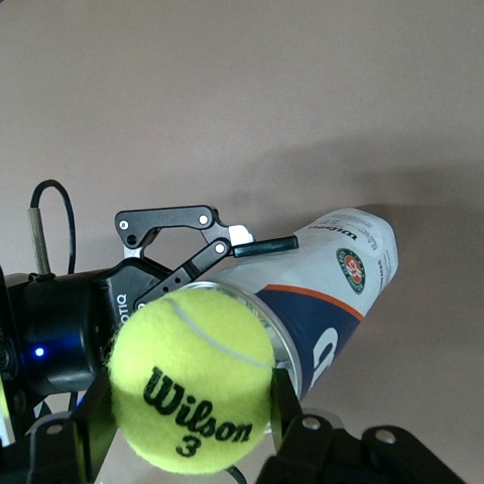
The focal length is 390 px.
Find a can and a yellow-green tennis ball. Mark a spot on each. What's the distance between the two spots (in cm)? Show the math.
Can: pixel (312, 292), depth ≈ 17.7 cm
Yellow-green tennis ball: pixel (193, 362), depth ≈ 13.0 cm
Gap across the image ≈ 5.4 cm
Depth gap = 17.7 - 13.0 = 4.7 cm
Distance = sqrt(gap across the image^2 + depth gap^2) = sqrt(5.4^2 + 4.7^2) = 7.2 cm
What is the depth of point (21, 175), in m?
0.674
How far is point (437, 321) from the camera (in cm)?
31.4
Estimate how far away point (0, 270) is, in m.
0.181
